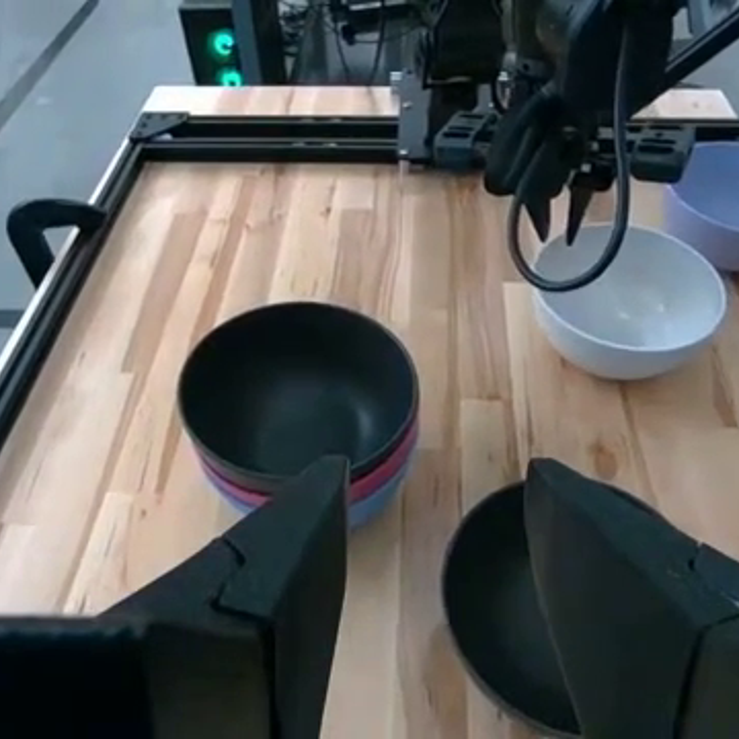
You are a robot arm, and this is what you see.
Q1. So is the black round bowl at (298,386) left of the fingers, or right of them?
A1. It's left for the black round bowl at (298,386).

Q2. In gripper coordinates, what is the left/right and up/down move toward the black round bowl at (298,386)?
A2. Move the gripper 3.1 in left and 4.8 in down.

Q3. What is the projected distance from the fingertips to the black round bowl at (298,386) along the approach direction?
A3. 14.4 in or so.

